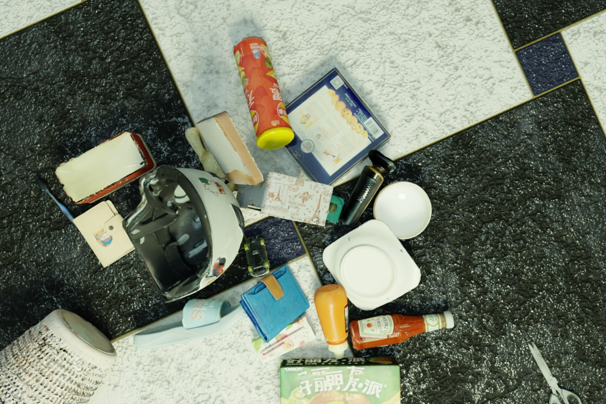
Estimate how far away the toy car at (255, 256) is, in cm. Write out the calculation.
Edges: (253, 236), (260, 276)
True span ≈ 8.1 cm
Span in the image = √((260 - 253)² + (276 - 236)²) = 41 px
Focal length ≈ 520 px
Depth = focal length × true span / span in the image = 520 × 8.1 / 41 = 102.7 cm
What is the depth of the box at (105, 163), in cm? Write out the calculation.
Edges: (64, 189), (147, 145)
True span ≈ 18.5 cm
Span in the image = √((147 - 64)² + (189 - 145)²) = 94 px
Depth = focal length × true span / span in the image = 520 × 18.5 / 94 = 102.3 cm
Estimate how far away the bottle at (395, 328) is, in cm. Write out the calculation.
Edges: (350, 335), (453, 318)
True span ≈ 20.8 cm
Span in the image = √((453 - 350)² + (335 - 318)²) = 104 px
Depth = focal length × true span / span in the image = 520 × 20.8 / 104 = 104.0 cm
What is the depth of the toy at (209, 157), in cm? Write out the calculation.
Edges: (189, 127), (231, 191)
True span ≈ 15.2 cm
Span in the image = √((231 - 189)² + (191 - 127)²) = 77 px
Depth = focal length × true span / span in the image = 520 × 15.2 / 77 = 102.6 cm
